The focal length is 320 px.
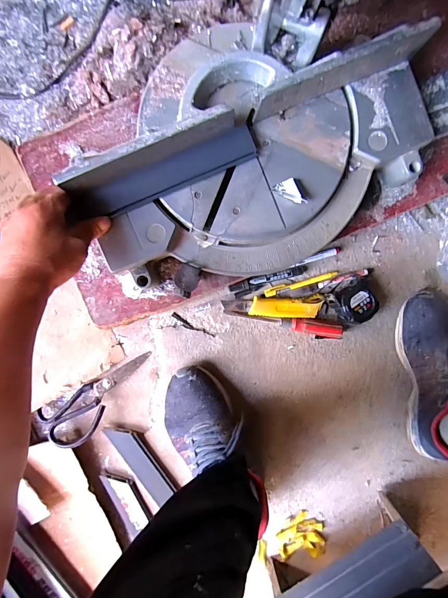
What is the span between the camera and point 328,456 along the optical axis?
1.936 ft

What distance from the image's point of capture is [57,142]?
0.485 metres

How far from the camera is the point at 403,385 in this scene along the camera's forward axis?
0.583 metres

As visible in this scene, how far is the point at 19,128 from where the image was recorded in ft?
1.620

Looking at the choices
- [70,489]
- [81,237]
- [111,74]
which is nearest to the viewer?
[81,237]

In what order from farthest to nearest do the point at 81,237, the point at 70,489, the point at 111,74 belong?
the point at 70,489, the point at 111,74, the point at 81,237

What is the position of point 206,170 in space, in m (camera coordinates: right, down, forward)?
(-0.024, -0.173, 0.432)

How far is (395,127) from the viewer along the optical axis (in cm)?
42.8

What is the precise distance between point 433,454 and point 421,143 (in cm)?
48.5

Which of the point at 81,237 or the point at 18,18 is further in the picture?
the point at 18,18

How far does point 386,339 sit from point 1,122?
0.726m

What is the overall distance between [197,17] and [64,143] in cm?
27.2

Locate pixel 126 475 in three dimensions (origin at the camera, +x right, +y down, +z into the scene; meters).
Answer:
(-0.170, 0.307, 0.563)

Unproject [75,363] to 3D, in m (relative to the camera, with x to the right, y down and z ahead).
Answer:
(-0.243, 0.105, 0.525)

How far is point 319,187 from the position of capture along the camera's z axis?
1.421 ft

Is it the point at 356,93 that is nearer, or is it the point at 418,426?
the point at 356,93

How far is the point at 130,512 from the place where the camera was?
21.80 inches

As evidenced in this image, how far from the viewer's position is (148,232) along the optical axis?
0.433m

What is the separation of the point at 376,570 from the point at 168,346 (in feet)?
1.494

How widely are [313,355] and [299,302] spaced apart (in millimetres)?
104

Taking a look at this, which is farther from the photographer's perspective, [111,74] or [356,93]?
[111,74]

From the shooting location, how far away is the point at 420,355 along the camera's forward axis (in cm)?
53.3

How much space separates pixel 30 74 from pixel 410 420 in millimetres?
845
